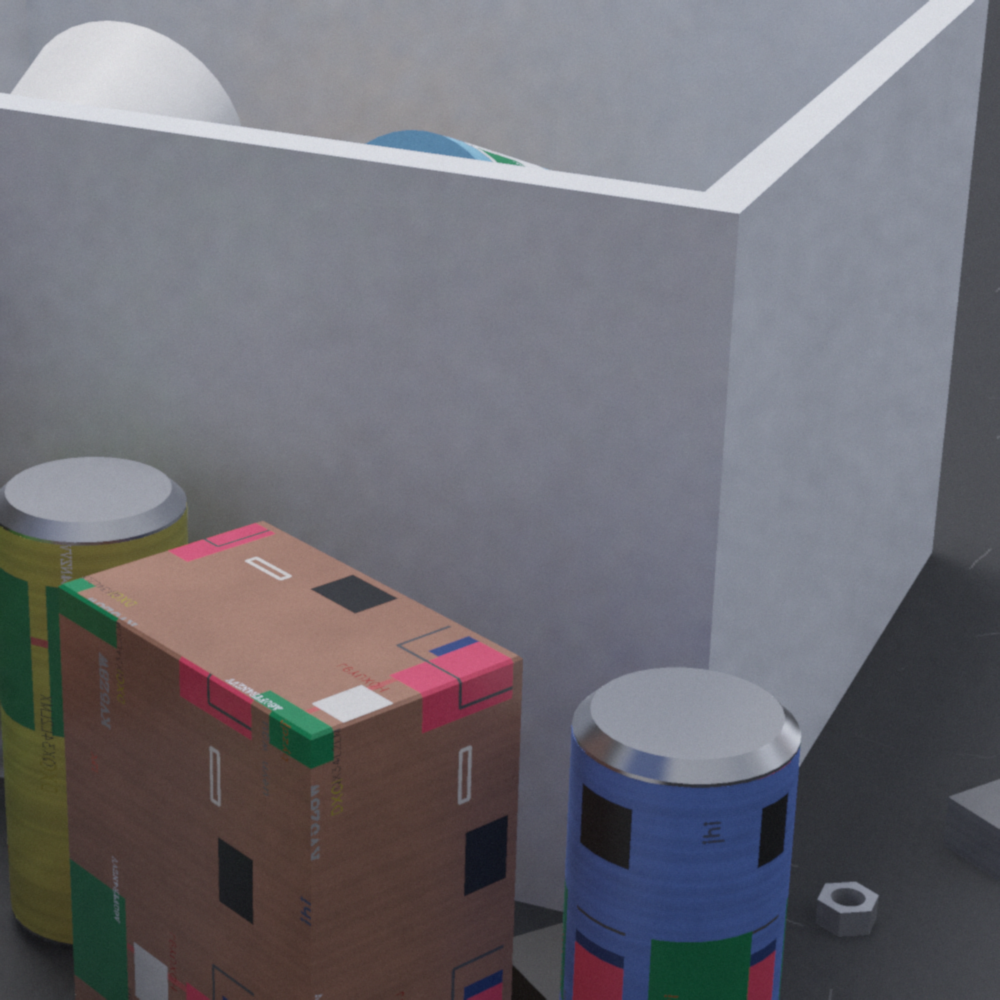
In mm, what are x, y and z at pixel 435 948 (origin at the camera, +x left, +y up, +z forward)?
(15, -103, 611)

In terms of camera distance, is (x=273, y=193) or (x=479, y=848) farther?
(x=273, y=193)

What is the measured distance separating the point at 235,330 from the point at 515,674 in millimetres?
191

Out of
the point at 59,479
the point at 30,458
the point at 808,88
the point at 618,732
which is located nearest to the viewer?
the point at 618,732

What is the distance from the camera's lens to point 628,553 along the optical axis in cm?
72.8

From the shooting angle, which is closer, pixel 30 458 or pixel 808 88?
pixel 30 458

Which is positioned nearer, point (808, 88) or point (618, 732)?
point (618, 732)

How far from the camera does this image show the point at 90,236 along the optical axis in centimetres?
75.7

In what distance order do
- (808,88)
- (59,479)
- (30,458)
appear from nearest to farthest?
1. (59,479)
2. (30,458)
3. (808,88)

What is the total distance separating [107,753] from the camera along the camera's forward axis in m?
0.629

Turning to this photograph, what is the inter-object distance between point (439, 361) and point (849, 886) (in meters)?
0.201

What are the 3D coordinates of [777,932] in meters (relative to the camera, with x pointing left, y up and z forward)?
(-0.065, -0.101, 0.621)

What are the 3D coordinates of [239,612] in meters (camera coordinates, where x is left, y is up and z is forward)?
(0.060, -0.026, 0.615)

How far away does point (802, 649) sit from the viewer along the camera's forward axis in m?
0.839

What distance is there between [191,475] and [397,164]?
0.121m

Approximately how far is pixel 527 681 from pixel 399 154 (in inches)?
6.07

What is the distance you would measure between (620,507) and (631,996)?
157 mm

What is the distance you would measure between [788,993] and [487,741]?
18.7cm

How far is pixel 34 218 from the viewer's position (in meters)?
0.762

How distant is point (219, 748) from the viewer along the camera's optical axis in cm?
59.0

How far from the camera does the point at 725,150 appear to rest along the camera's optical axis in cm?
98.1

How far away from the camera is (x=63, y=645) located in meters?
0.632

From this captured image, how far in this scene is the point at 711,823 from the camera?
594mm
